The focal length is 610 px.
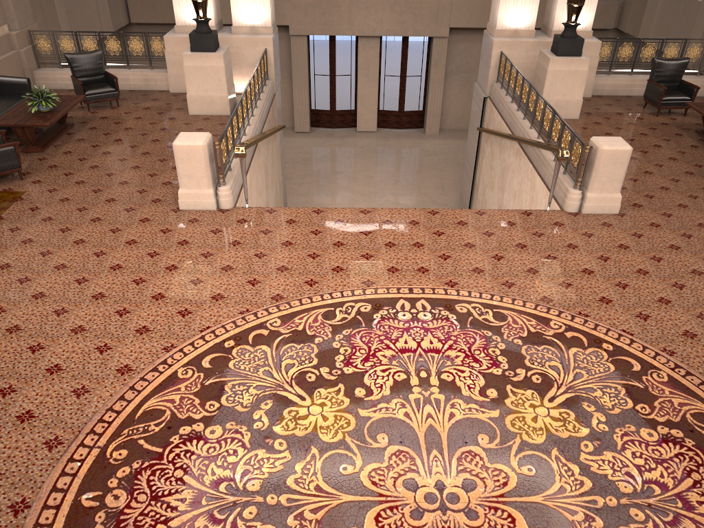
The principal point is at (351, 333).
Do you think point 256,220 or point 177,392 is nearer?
point 177,392

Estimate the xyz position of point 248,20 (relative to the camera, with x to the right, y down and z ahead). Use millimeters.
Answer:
(-1857, -5611, 10873)

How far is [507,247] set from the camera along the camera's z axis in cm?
665

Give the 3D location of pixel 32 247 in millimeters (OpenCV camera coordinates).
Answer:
(-3433, -921, 6511)

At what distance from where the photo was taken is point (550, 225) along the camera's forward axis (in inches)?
279

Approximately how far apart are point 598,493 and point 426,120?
53.1ft

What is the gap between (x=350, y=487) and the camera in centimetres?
399

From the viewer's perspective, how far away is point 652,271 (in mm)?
6257

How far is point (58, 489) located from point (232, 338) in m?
1.86

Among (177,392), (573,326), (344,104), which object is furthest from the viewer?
(344,104)

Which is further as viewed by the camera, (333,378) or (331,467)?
(333,378)

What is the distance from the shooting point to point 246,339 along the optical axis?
17.3 feet

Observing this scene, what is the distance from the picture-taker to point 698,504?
3.91m

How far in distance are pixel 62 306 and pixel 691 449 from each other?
17.6 ft

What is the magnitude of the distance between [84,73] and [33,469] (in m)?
8.61

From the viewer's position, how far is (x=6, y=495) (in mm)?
3900

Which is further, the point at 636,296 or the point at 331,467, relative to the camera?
the point at 636,296

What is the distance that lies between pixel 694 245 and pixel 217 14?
9.09 m

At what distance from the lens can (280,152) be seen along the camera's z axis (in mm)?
12395

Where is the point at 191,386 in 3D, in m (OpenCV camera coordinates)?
(-1.26, 0.42, 4.77)

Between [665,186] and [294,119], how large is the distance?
498 inches

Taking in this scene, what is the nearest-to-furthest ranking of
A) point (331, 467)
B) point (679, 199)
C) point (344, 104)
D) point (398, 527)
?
point (398, 527)
point (331, 467)
point (679, 199)
point (344, 104)

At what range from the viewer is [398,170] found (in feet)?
53.3
